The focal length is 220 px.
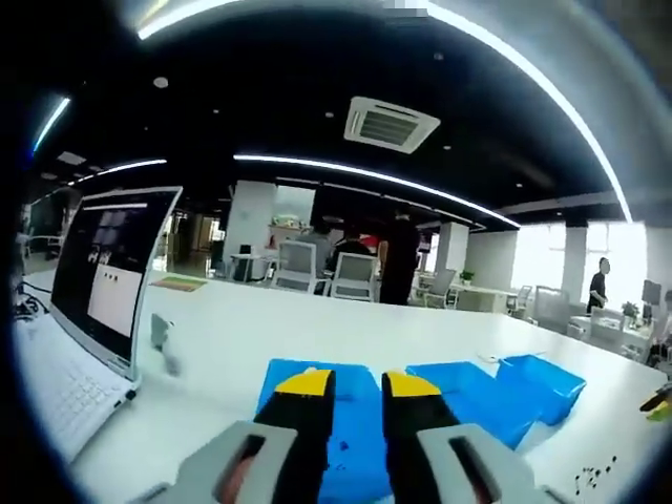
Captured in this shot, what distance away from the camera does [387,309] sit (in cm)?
89.8

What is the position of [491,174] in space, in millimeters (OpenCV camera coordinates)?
(2202, -1536, 2707)

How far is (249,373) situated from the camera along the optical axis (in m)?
0.279

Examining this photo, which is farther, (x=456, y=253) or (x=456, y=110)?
(x=456, y=253)

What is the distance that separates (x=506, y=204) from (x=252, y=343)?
198.08 inches

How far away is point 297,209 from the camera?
384.2 centimetres

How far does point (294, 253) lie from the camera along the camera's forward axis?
2170 mm

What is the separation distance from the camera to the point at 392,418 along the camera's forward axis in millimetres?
70

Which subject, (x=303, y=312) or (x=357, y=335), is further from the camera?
(x=303, y=312)

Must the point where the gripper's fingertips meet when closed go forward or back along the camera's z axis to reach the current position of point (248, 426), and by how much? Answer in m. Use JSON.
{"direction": "back", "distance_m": 0.069}

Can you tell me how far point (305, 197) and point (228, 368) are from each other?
13.012 ft

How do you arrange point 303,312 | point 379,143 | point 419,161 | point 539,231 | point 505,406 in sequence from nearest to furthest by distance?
1. point 505,406
2. point 303,312
3. point 379,143
4. point 419,161
5. point 539,231

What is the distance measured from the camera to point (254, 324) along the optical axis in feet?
1.566

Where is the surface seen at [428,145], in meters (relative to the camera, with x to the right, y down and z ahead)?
(1.022, -1.681, 2.441)

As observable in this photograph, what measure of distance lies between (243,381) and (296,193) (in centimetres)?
403.8

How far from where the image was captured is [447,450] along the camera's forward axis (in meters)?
0.045

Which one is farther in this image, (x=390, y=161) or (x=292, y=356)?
(x=390, y=161)

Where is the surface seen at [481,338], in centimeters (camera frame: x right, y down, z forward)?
(42.3, 21.4, 60.8)

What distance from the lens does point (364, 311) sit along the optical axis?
2.639 feet

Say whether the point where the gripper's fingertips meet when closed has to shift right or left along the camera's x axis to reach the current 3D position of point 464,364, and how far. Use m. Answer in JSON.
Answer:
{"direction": "right", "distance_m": 0.182}

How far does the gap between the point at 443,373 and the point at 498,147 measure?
115.91 inches

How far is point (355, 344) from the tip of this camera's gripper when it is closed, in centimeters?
36.6

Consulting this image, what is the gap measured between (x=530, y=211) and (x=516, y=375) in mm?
4979

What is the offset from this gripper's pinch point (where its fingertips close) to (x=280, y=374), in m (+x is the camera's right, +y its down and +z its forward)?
(-0.082, 0.071, 0.111)

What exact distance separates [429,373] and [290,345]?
26.5 centimetres

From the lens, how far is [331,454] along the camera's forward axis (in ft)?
0.522

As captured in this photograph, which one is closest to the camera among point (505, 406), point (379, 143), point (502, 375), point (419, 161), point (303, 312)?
point (505, 406)
